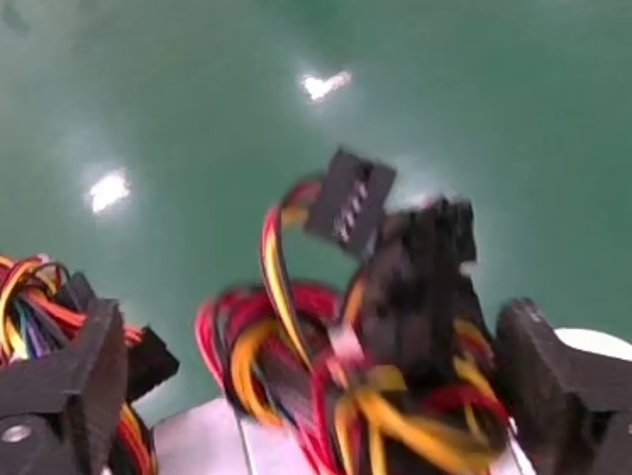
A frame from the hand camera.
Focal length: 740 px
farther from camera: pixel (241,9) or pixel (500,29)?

Pixel (241,9).

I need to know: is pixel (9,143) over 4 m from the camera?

No.

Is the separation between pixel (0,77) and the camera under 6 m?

Yes.

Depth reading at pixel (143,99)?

2.21 m.

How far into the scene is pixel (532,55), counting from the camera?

1.81 m.

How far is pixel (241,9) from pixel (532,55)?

1.00 m.

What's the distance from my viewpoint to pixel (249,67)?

2.15 m.

